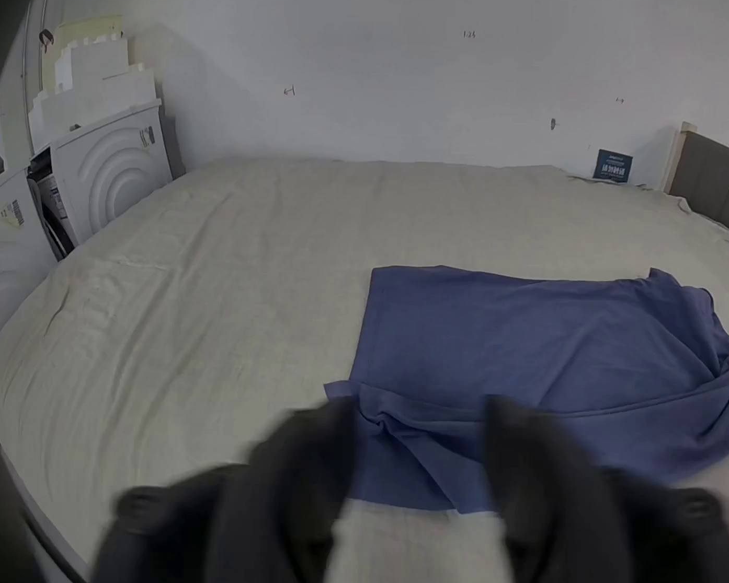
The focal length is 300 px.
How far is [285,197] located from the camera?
0.708 meters

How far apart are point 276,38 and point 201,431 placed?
119.9 cm

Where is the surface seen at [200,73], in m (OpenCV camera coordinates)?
(-0.750, -0.883, 0.922)

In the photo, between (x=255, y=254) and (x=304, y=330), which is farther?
(x=255, y=254)

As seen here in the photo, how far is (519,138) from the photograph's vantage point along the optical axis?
86.9 centimetres

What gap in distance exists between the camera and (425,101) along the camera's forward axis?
2.851 ft

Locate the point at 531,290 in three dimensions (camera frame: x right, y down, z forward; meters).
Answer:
(0.244, 0.002, 0.388)

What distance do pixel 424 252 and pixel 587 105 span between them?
946 millimetres

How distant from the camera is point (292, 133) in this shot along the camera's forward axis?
1.041 meters

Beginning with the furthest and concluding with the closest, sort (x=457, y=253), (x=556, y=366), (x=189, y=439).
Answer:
(x=457, y=253), (x=556, y=366), (x=189, y=439)

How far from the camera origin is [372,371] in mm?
319

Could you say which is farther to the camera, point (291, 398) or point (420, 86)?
point (420, 86)

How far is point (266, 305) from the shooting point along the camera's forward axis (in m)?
0.409

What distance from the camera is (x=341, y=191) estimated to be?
0.713m

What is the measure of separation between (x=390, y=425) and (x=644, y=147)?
4.491 feet

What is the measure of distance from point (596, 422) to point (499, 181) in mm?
714

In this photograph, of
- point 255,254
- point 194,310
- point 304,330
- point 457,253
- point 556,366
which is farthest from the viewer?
point 255,254

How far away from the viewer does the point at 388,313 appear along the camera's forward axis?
0.381 metres

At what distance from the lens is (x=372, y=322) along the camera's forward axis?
371 millimetres

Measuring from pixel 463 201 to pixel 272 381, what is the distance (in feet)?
1.814

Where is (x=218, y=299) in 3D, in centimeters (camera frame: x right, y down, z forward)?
(-22.4, 1.5, 42.4)

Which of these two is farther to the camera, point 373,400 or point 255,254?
point 255,254

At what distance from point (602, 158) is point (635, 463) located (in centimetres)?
114.6
